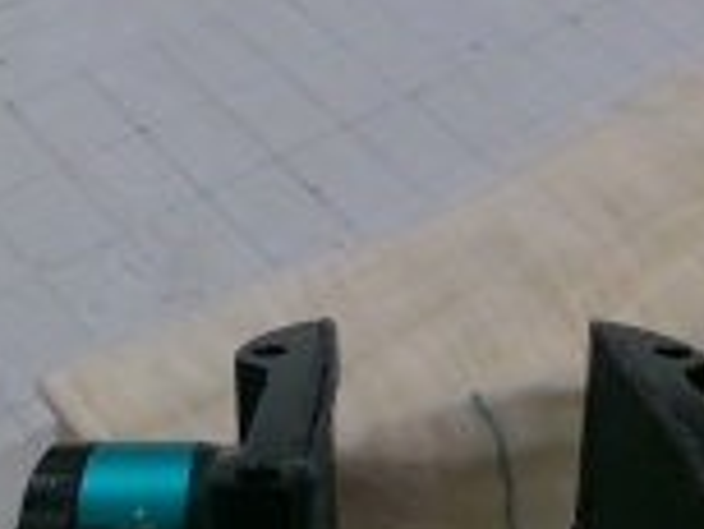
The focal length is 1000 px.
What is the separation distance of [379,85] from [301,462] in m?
0.183

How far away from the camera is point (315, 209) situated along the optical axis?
21.6 cm

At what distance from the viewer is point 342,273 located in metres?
0.199

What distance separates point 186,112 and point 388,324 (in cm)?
7.6

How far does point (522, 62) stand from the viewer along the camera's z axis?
26.2cm

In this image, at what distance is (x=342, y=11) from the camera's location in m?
0.266

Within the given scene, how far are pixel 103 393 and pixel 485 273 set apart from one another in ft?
0.253

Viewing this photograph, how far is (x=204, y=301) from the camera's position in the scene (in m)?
0.195

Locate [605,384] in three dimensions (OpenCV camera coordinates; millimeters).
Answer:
(27, 13, 105)

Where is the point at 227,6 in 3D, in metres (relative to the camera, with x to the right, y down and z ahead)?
(-0.031, -0.065, 0.260)

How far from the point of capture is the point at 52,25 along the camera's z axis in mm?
246

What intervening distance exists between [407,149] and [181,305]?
0.069 m

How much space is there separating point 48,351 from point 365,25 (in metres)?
0.126

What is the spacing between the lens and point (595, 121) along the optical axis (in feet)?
0.790

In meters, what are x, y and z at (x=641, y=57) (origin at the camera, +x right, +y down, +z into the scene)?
(0.077, -0.054, 0.270)

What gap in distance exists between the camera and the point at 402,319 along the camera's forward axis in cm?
19.1

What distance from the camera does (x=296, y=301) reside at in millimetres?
195

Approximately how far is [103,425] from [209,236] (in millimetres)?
51
